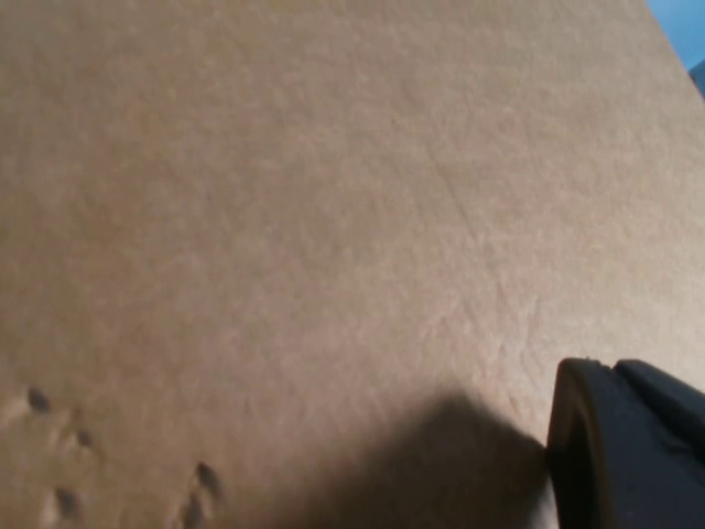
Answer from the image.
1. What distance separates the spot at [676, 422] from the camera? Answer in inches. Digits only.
3.7
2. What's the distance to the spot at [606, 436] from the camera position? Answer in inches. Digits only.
3.5
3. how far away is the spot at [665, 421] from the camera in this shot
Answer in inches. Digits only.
3.7
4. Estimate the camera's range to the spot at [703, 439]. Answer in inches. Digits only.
3.4
